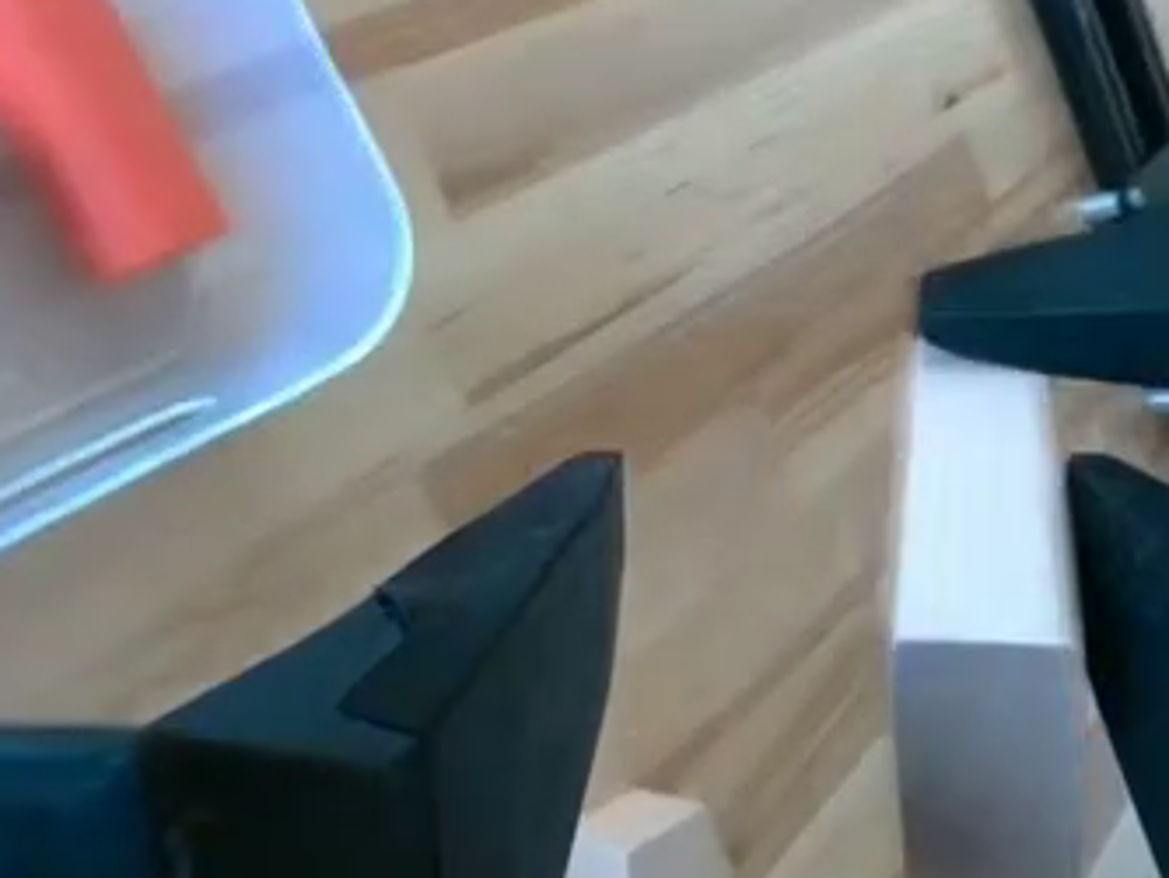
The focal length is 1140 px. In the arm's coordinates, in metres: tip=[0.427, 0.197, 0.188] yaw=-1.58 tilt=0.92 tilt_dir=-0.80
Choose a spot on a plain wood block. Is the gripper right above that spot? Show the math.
Plain wood block: at (985, 648)
Where the gripper would land: (860, 513)
Offset right in the picture ≈ -0.004 m
Offset up in the picture ≈ -0.012 m
Picture right, in the arm's axes = (cos(yaw), sin(yaw)) = (cos(-1.58), sin(-1.58)) = (-0.009, -1.000)
Picture up, in the arm's axes = (-sin(yaw), cos(yaw)) = (1.000, -0.009)
Move = offset right × picture right + offset up × picture up = -0.004 × (-0.009, -1.000) + (-0.012) × (1.000, -0.009) = (-0.012, 0.004) m
Target = tip + move = (0.427, 0.197) + (-0.012, 0.004) = (0.415, 0.201) m
Distance to move = √((-0.012)² + 0.004²) = 0.013 m
Lined up (within 0.02 m)? 0.013 < 0.02, so yes
